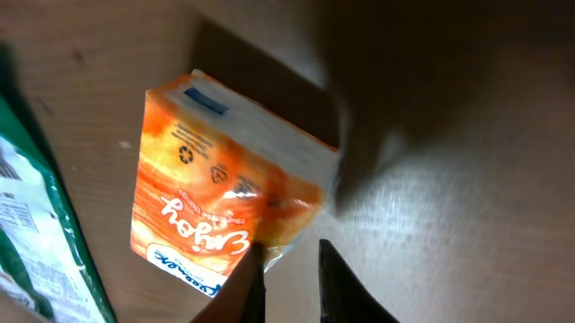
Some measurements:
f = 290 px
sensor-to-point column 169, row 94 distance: 8 cm
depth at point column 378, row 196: 9 cm
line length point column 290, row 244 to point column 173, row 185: 4 cm
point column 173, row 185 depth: 8 cm
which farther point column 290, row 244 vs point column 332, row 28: Point column 290, row 244
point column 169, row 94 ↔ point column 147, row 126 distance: 1 cm
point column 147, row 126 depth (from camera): 8 cm
